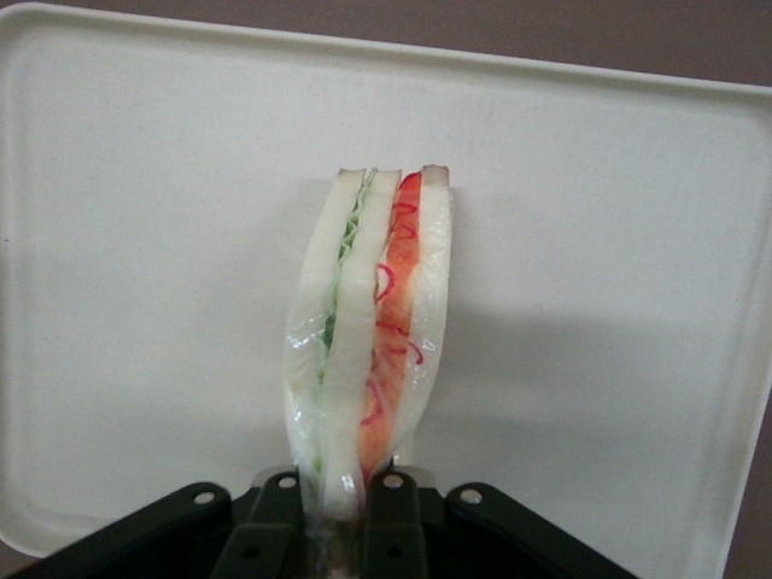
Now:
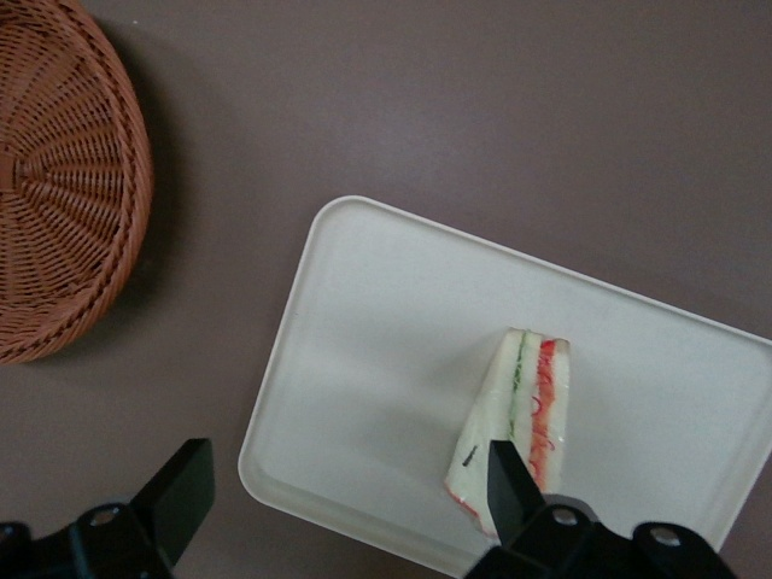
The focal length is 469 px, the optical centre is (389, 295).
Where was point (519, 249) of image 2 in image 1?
[326, 42]
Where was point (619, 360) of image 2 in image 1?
[531, 188]
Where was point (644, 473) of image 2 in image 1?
[614, 363]
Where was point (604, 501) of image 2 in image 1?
[564, 422]
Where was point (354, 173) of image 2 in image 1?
out of view
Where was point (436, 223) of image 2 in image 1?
[177, 28]
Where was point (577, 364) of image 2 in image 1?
[466, 212]
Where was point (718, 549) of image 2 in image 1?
[750, 452]
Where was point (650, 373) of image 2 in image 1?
[585, 197]
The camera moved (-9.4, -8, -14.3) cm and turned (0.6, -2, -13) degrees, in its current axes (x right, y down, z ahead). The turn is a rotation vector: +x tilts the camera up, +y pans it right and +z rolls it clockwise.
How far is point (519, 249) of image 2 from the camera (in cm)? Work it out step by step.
Match in image 1: (326, 42)
Lens distortion: small
Corrected for the turn = (326, 42) rotated by (-0.6, 2, 13) degrees = (400, 43)
Parallax in y = 43 - 249 = -206 px
Pixels from centre = 43 - 295 = -252 px
Depth = (focal length * move down - pixels from centre * move ahead) / parallax = (469 * (-8) - (-252) * (-14.3)) / (-206) = (-3752 - 3603.6) / (-206) = -7355.6 / (-206) = 35.7 cm
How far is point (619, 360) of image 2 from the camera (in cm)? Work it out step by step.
Match in image 1: (531, 188)
Lens distortion: small
Corrected for the turn = (531, 188) rotated by (-0.6, 2, 13) degrees = (569, 229)
Parallax in y = 229 - 360 = -131 px
Pixels from centre = 229 - 295 = -66 px
Depth = (focal length * move down - pixels from centre * move ahead) / parallax = (469 * (-8) - (-66) * (-14.3)) / (-131) = (-3752 - 943.8) / (-131) = -4695.8 / (-131) = 35.8 cm
